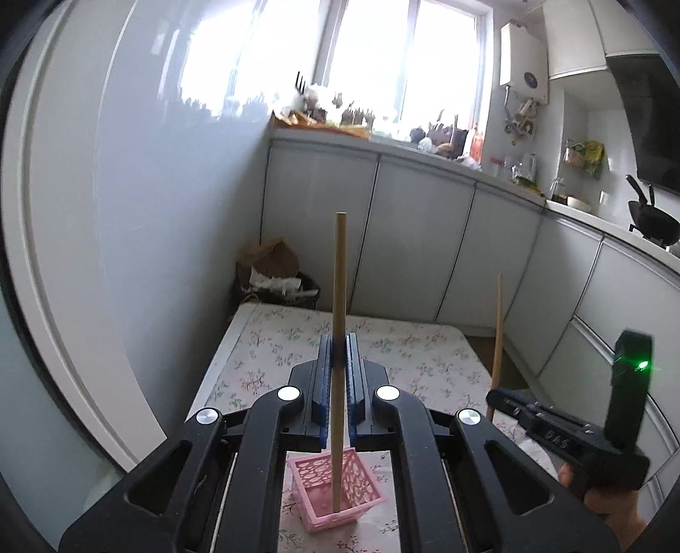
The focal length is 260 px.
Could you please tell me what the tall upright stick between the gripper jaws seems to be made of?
Wood, it seems

Say the depth of pixel column 480, row 271. In m, please. No need to be exact. Just the number.
1.03

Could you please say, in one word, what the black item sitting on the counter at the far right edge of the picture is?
Pan

How long would a straight line from pixel column 466, row 150 to the pink basket seen at column 318, row 497 be (m)? No need to be exact. Just the number.
1.71

How far does the camera sit from pixel column 226, row 387 (m)? No need to be exact. Just the number.
0.38

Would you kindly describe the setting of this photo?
It appears to be a kitchen with pale cabinets and a bright window.

i need the depth for the pink basket seen at column 318, row 497
In m, please. No need to be exact. Just the number.
0.25

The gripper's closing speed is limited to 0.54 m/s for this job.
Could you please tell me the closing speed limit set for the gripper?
0.54 m/s

